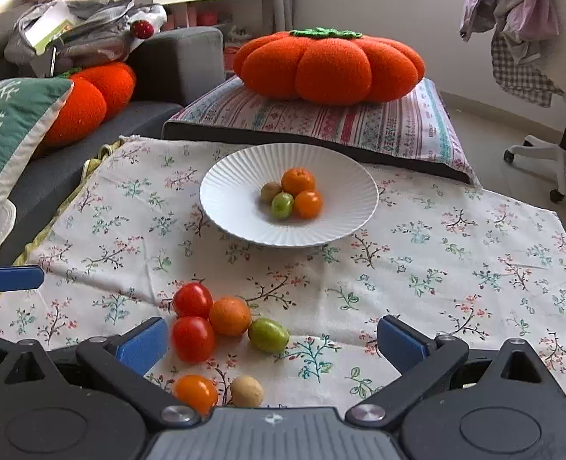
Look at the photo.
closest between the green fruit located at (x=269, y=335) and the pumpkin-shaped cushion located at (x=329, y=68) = the green fruit
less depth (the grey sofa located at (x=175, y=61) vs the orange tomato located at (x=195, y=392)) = the orange tomato
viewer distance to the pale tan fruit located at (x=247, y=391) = 21.9 centimeters
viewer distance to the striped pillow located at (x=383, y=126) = 48.6 centimeters
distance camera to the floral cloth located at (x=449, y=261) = 34.2 centimeters
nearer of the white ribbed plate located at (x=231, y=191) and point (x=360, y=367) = point (x=360, y=367)
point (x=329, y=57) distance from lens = 44.7 centimeters
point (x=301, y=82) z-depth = 48.0 centimeters
